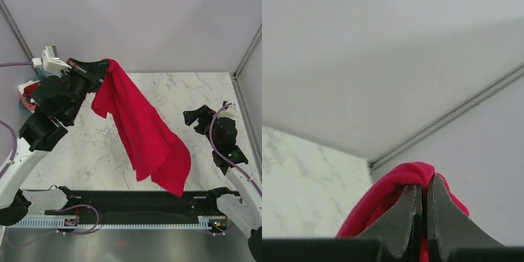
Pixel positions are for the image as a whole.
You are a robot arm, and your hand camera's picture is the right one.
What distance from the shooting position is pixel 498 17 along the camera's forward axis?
69.9cm

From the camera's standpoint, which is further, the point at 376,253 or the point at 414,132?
the point at 414,132

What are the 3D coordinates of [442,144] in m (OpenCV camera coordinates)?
(0.159, 0.043, 0.996)

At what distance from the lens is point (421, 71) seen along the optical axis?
795 mm

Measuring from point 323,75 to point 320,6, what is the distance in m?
0.17

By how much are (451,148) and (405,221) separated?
898 mm

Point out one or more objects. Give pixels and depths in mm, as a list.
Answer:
- crimson cloth (377, 196): 136 mm

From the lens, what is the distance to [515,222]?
0.78 meters

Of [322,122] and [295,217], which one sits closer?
[295,217]

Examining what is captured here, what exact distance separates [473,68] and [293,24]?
454 millimetres

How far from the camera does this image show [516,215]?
2.554 ft

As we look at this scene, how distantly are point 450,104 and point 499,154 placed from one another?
8.19 inches

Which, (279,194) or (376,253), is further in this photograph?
(279,194)

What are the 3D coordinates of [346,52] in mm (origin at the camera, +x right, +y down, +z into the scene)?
(-99, -169, 696)

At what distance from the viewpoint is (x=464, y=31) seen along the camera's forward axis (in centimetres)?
71.4

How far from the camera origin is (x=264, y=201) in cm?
68.8

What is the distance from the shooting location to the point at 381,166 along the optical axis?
1117 mm

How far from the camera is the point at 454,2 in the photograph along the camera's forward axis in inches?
25.32
